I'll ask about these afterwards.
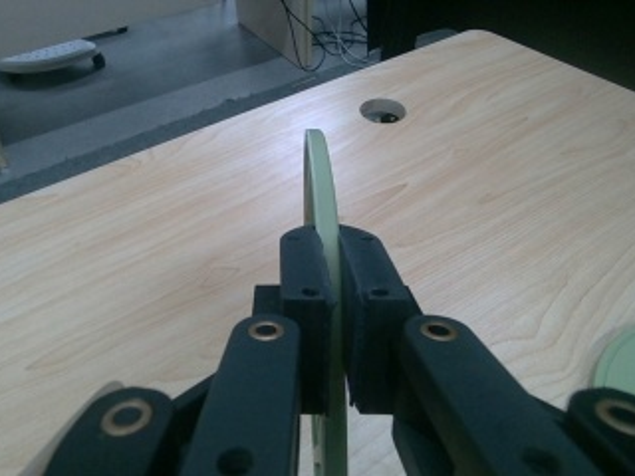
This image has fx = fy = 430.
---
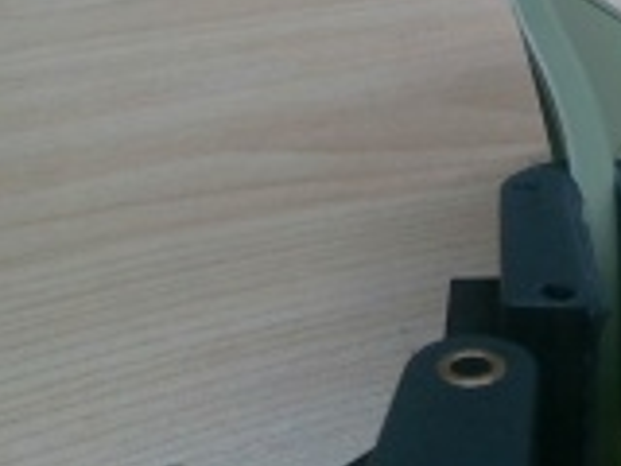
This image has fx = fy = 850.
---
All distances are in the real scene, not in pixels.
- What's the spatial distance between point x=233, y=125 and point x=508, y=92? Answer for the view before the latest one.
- About 30.9 centimeters
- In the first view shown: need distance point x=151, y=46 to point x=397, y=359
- About 209.1 centimeters
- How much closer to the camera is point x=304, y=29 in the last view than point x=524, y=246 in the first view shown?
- 9.5 centimeters
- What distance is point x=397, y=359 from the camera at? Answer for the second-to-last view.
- About 8.0 centimeters
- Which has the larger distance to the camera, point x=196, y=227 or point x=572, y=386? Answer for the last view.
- Point x=196, y=227
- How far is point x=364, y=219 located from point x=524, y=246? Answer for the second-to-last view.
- About 12.5 centimeters
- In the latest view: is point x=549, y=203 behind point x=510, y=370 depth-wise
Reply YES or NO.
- YES
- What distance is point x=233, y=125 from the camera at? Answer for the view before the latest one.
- About 44.9 centimeters
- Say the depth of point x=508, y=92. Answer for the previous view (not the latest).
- About 49.8 centimeters
